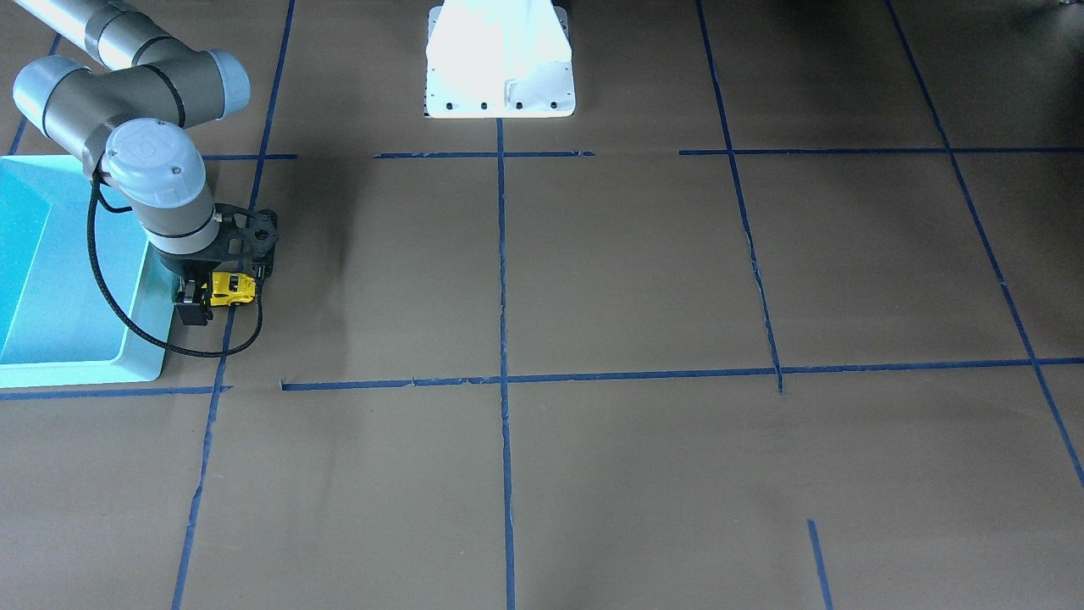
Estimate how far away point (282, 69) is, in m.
1.053
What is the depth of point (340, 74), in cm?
105.5
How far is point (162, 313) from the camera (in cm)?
81.4
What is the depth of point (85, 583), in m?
0.706
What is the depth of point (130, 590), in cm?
70.6
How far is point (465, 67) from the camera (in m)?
1.051
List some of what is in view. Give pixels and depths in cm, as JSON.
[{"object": "yellow beetle toy car", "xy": [229, 288], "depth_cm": 84.0}]
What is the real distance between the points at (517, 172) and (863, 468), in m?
0.681
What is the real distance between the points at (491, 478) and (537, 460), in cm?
6.5
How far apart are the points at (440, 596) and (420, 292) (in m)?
0.416
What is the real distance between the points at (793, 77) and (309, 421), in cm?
102.6
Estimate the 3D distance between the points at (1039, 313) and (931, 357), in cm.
21.3
